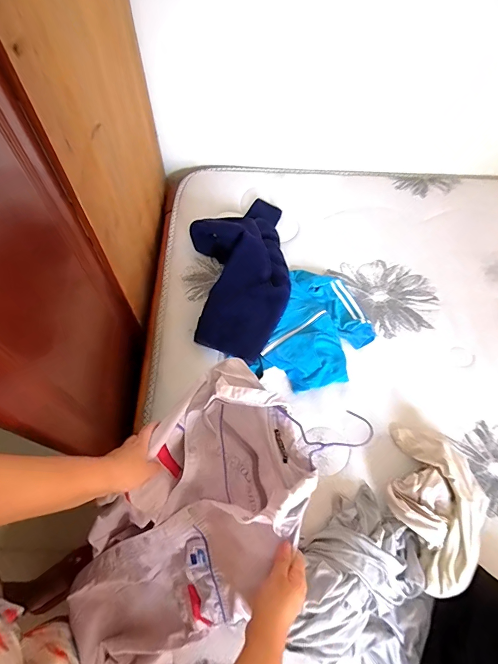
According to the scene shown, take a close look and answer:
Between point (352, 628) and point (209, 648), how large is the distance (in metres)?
0.256

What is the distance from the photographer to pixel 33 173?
0.529 m

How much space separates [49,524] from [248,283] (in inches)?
40.71

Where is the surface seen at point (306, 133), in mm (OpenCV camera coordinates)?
(203, -708, 1315)

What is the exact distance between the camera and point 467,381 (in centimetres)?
90.4

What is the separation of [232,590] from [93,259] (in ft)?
2.080

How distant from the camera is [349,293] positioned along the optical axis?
992mm

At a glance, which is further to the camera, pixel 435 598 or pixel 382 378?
pixel 382 378

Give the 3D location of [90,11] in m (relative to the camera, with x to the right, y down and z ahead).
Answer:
(-0.266, -0.539, 0.621)

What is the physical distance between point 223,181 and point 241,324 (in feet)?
1.658

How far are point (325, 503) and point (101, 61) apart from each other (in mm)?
961

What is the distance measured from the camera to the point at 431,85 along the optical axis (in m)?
1.179

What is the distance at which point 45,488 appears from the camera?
1.335 feet

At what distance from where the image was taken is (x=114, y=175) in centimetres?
74.5

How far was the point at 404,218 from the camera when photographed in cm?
111.7

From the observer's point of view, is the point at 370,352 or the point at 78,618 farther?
the point at 370,352

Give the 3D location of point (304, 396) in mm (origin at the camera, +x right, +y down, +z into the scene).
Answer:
(133, 155, 881)

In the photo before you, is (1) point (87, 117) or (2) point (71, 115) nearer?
(2) point (71, 115)

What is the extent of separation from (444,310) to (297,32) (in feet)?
2.925

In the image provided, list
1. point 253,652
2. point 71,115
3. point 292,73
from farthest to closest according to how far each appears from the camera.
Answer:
1. point 292,73
2. point 71,115
3. point 253,652

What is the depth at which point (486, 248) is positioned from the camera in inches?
42.30

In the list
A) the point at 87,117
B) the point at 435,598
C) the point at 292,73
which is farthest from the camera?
the point at 292,73

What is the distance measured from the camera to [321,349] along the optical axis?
895 millimetres
